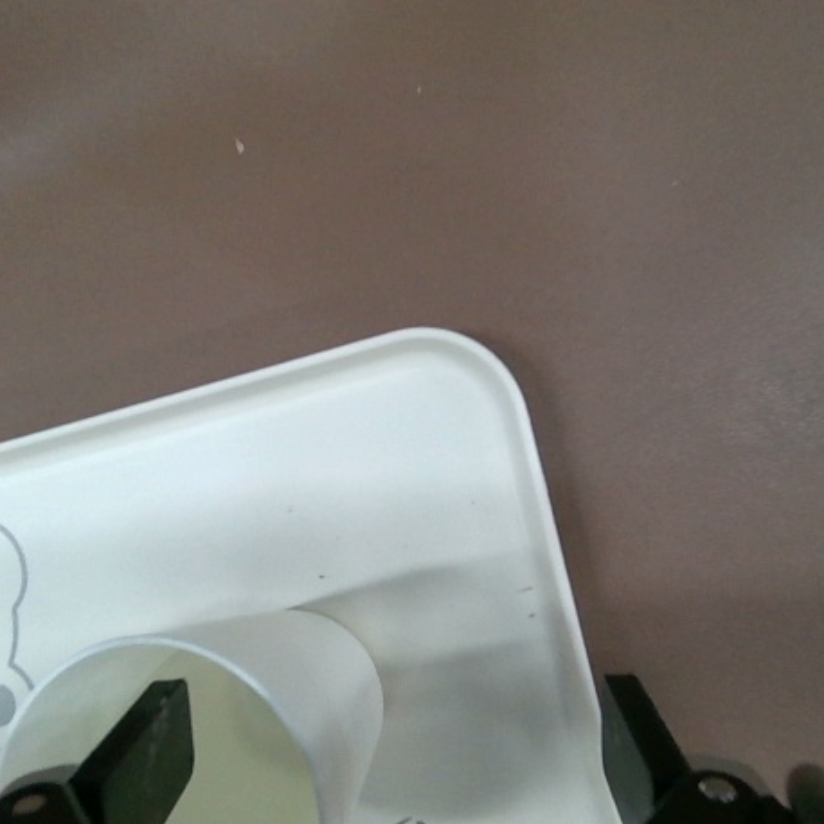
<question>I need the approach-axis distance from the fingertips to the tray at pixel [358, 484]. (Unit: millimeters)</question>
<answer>66 millimeters</answer>
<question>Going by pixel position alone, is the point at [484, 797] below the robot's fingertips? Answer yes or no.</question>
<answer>Yes</answer>
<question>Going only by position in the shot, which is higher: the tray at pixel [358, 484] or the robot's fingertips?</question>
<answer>The tray at pixel [358, 484]</answer>
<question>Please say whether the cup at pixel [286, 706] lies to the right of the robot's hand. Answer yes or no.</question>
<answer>No</answer>
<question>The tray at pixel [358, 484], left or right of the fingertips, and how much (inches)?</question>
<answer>0.6 inches to the left</answer>
